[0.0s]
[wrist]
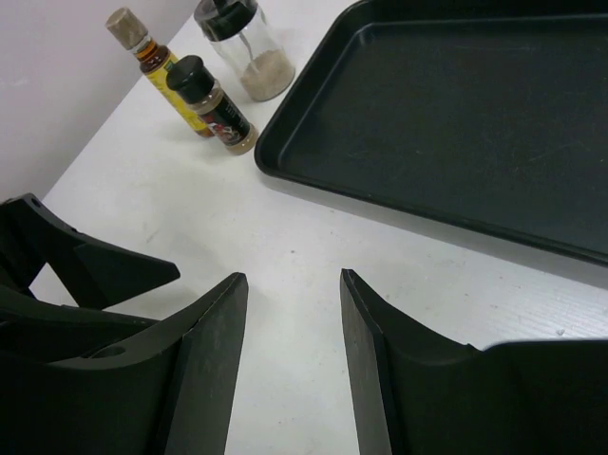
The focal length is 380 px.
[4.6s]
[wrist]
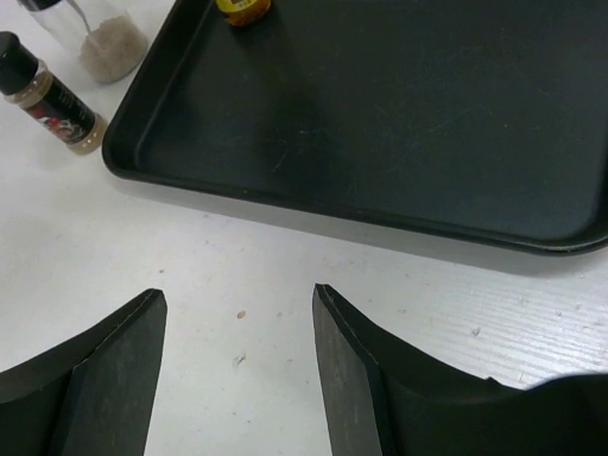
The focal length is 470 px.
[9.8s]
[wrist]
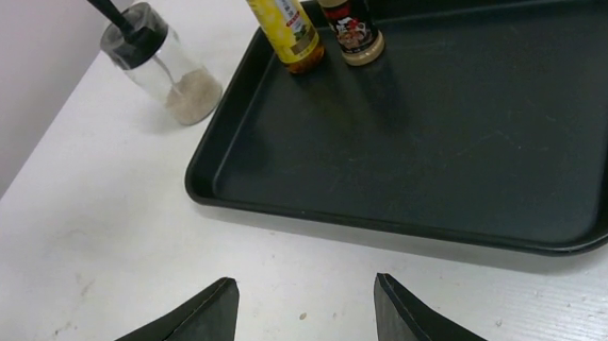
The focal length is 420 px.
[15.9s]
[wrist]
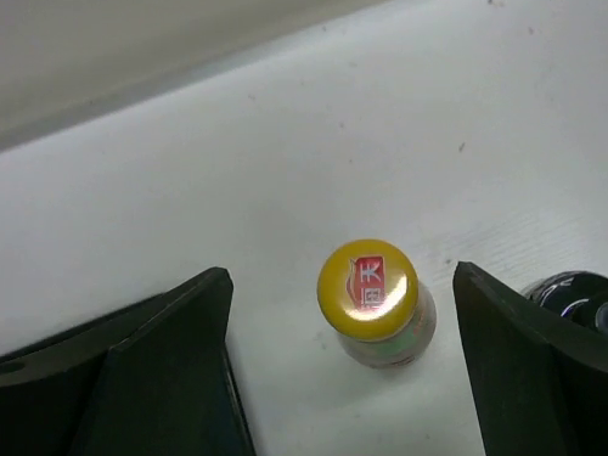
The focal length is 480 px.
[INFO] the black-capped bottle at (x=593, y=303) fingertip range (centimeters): 11
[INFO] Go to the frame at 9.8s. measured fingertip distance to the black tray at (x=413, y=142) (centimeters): 21
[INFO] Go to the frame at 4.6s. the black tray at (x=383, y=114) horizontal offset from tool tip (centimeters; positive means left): -9
